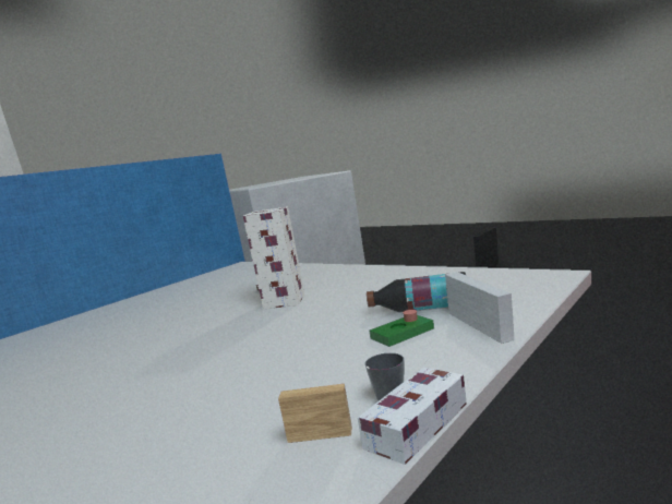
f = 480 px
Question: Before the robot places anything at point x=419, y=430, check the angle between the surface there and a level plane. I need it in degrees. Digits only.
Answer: 90

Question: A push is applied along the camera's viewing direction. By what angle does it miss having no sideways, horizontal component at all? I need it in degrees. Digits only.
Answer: 80

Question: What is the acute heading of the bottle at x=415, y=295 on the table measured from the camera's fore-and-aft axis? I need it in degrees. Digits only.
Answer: 79

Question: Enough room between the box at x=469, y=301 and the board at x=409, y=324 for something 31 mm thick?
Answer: yes

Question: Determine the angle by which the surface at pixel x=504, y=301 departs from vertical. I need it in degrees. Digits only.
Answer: 1

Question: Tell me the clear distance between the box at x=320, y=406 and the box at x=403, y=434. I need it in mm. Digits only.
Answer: 28

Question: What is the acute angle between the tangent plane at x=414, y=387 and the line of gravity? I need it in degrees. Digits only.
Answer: 90

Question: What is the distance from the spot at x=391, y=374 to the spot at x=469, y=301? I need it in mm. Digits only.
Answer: 251

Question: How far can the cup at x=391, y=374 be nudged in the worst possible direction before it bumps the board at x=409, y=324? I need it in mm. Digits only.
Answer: 133

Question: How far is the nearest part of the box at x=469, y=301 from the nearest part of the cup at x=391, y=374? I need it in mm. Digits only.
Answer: 174

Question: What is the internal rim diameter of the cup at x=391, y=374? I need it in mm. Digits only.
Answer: 45

